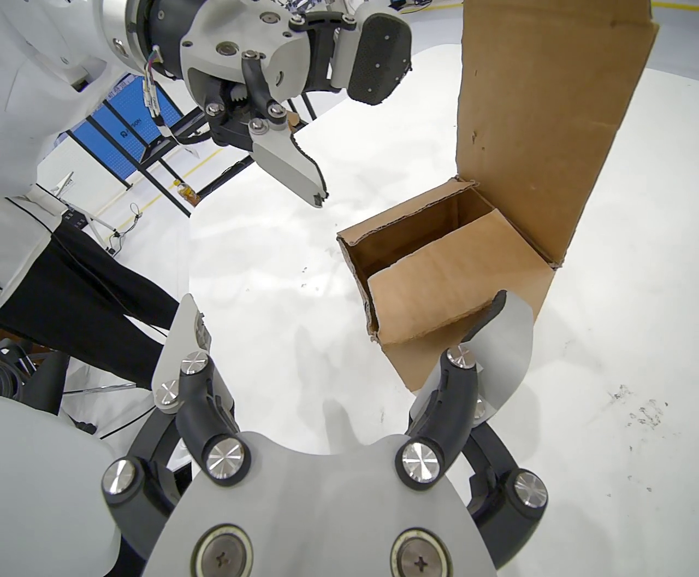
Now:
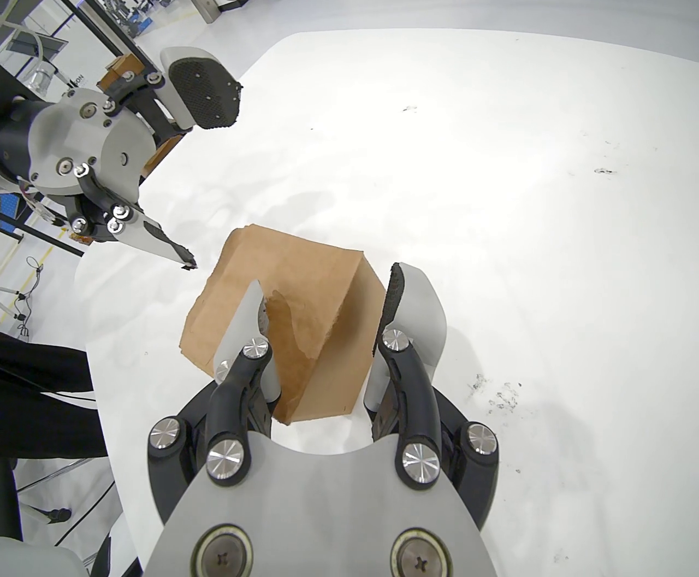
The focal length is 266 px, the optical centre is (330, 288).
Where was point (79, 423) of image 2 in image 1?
[143, 349]
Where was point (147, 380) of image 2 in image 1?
[250, 309]
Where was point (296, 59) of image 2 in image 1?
[442, 69]
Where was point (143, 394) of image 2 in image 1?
[245, 321]
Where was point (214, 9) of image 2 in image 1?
hidden
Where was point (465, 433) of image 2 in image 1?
on the gripper
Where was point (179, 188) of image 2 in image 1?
hidden
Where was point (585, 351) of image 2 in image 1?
out of view
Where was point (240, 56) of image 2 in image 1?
hidden
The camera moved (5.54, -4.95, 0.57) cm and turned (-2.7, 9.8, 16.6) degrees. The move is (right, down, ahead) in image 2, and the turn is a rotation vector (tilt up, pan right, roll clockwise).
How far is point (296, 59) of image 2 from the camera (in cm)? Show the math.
In image 1: (442, 69)
Lens distortion: too large to triangulate
Estimated depth ≈ 40.1 cm
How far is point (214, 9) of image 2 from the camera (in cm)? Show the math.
In image 1: hidden, so can't triangulate
Estimated depth ≈ 301.5 cm
